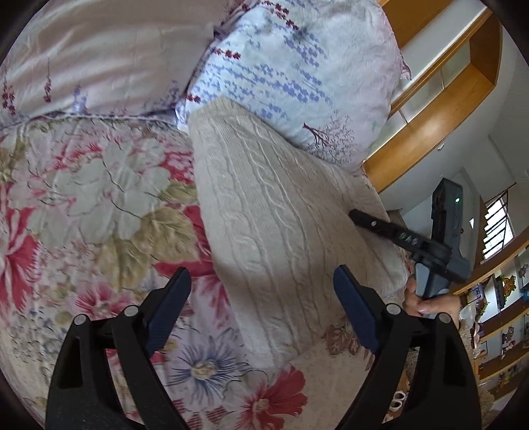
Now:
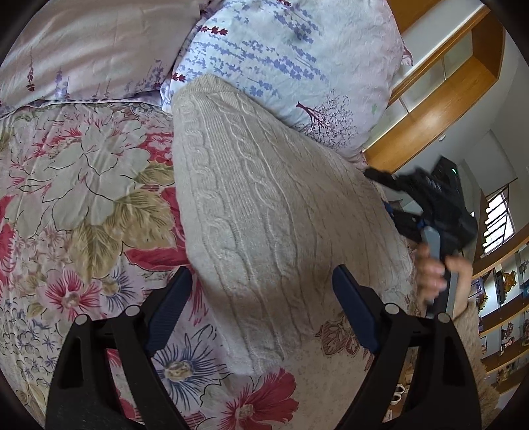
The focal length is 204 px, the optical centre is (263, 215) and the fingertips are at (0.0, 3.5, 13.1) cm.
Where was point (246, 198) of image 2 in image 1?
[268, 220]
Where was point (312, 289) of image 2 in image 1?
[321, 295]
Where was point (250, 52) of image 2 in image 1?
[261, 76]
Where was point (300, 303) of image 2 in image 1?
[312, 306]
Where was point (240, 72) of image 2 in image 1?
[252, 95]
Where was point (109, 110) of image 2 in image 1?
[127, 127]
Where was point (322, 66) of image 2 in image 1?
[327, 88]
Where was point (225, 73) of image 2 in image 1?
[238, 96]
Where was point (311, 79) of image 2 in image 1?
[316, 101]
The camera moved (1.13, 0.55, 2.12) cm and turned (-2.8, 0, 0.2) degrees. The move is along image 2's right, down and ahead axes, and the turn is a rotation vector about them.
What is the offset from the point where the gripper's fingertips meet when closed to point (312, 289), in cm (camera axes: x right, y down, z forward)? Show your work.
Match in image 1: (321, 295)
Lens distortion: small
With the camera's turn undone = (321, 295) rotated by (2.8, 0, -0.2) degrees = (320, 284)
Shift in x = 320 - 312 = 8 px, too small to triangulate
Depth: about 12.3 cm
Right of the camera: about 3.2 cm
Down from the camera: about 4.8 cm
From the fingertips = (right, down, depth) - fingertips = (3.2, 4.8, 12.3) - (0.0, 3.5, 13.1) = (3.2, 1.3, -0.8) cm
Between the fingers? maybe
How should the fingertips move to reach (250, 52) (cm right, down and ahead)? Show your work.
Match in image 1: (261, 76)
Lens distortion: too large to triangulate
Depth: about 16.8 cm
Right of the camera: about -1.5 cm
Down from the camera: about -17.7 cm
From the fingertips = (right, down, depth) - fingertips = (-1.5, -17.7, 16.8) - (0.0, 3.5, 13.1) = (-1.5, -21.2, 3.7) cm
Between the fingers? no
